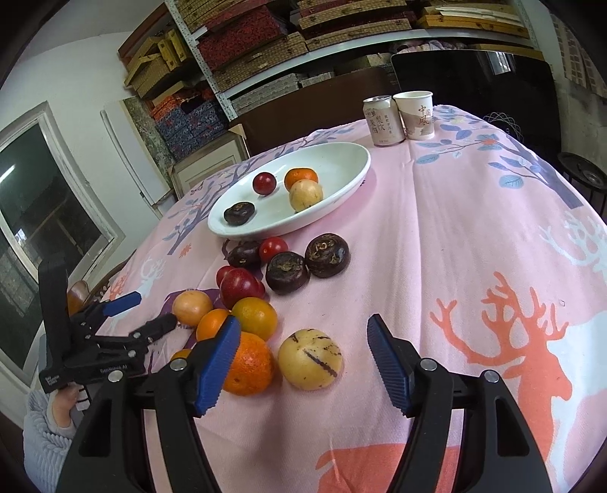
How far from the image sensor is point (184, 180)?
137.4 cm

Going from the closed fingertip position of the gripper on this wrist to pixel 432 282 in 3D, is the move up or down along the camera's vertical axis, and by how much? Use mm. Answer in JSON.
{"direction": "up", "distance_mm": 19}

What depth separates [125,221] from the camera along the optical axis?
3.718 ft

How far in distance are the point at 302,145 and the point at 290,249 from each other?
39.0 centimetres

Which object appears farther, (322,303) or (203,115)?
(203,115)

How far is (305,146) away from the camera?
530mm

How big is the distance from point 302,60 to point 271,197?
39.77 inches

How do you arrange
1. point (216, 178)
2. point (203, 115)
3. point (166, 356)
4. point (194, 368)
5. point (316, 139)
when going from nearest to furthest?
point (194, 368) → point (166, 356) → point (316, 139) → point (216, 178) → point (203, 115)

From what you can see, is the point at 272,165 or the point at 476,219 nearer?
the point at 476,219

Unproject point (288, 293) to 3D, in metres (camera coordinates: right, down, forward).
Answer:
(-0.015, 0.032, 0.212)

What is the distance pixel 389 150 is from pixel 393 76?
2.842 feet

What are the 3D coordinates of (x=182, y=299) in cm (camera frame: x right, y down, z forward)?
(-12.0, 4.0, 20.3)

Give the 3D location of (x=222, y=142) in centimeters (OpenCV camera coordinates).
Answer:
(-48.1, -67.7, 118.5)

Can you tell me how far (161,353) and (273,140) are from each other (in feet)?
4.001

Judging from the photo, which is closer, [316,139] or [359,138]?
[359,138]

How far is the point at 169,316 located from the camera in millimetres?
196

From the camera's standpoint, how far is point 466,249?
15.8 centimetres

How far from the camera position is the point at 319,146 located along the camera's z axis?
1.307 ft

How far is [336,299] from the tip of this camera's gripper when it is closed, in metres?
0.062

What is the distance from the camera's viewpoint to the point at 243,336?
146 millimetres

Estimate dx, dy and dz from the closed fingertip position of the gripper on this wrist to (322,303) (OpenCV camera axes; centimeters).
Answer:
(1.3, 0.0, 6.0)

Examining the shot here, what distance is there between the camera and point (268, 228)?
23.9 centimetres

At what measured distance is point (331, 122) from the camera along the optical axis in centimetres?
104.6

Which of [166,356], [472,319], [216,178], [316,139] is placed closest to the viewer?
[472,319]

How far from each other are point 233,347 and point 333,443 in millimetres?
82

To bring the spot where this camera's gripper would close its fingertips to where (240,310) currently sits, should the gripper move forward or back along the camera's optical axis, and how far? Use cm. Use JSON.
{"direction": "forward", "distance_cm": 4.2}

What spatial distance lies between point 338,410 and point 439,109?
0.638m
